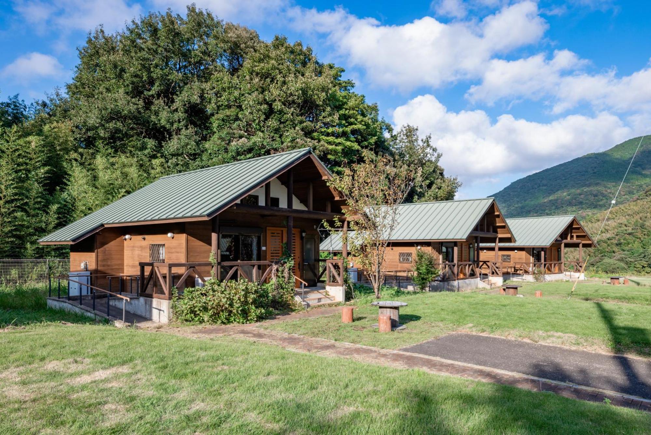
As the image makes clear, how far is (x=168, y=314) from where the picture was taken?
1146 cm

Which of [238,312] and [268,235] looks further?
[268,235]

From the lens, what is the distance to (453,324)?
10.9m

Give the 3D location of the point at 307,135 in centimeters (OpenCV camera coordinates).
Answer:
(-127, -564, 3086)

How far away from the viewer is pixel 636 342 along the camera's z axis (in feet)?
28.5

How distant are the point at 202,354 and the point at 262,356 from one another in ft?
3.13

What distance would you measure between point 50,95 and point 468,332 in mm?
42527

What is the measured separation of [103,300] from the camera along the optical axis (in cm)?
1502

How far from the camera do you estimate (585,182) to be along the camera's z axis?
76375mm

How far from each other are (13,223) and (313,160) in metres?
14.8

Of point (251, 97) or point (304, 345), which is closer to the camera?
point (304, 345)

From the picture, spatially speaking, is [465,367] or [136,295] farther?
[136,295]

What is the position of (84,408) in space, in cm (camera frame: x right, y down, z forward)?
(-255, 201, 473)

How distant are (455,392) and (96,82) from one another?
1478 inches

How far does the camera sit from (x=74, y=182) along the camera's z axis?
24875 mm

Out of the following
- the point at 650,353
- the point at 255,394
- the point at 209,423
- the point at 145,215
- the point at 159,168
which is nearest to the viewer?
the point at 209,423

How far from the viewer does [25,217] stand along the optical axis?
67.5ft

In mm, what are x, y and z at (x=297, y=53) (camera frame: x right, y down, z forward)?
(-2078, -12199, 33375)

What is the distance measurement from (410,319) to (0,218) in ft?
61.5

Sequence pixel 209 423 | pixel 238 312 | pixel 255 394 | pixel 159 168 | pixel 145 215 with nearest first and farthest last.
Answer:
pixel 209 423
pixel 255 394
pixel 238 312
pixel 145 215
pixel 159 168

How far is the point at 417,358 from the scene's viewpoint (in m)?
7.49

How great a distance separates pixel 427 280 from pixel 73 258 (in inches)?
563

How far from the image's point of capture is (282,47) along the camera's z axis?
32938mm
